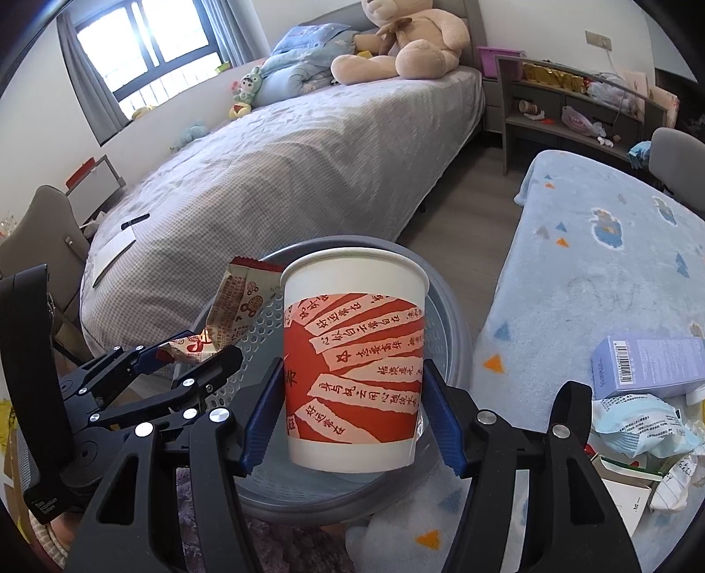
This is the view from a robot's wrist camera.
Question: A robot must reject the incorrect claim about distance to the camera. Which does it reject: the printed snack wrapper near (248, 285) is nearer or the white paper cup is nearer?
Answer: the printed snack wrapper is nearer

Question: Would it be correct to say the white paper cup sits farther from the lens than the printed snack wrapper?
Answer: no

